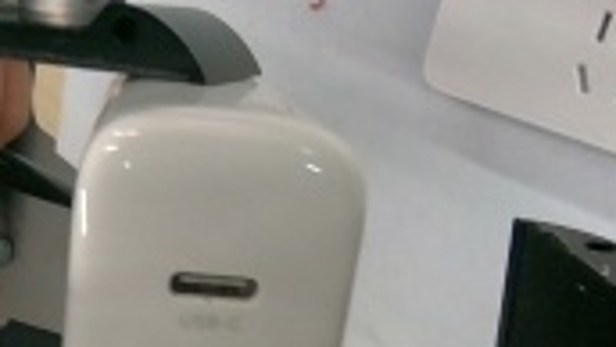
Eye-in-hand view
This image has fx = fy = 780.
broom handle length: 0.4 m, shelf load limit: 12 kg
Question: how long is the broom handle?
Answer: the broom handle is listed as 0.4 m long.

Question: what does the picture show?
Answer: a close-up, slightly blurry view of a glossy white usb-c charger near some dark gripper parts, with a pale surface and part of a white object with slots behind it.

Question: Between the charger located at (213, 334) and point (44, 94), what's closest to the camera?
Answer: The charger located at (213, 334).

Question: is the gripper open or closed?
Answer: looks open

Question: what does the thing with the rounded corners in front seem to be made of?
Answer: it looks like it's made of shiny hard plastic.

